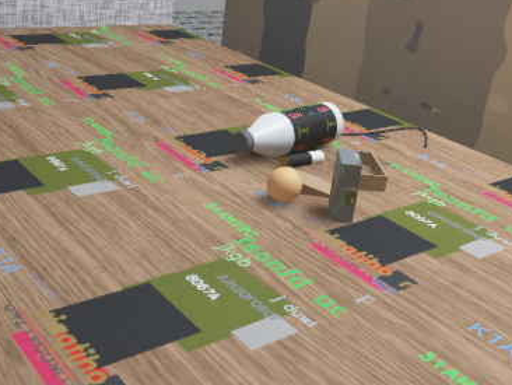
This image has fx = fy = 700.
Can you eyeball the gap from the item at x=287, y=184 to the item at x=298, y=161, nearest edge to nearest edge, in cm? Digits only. 7.9
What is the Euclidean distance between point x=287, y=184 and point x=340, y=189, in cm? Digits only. 6.5
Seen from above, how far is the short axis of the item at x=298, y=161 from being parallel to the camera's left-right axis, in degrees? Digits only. 53
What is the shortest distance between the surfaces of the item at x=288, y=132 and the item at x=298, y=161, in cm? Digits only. 0.9
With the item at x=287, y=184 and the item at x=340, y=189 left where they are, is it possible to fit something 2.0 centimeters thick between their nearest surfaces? Yep.
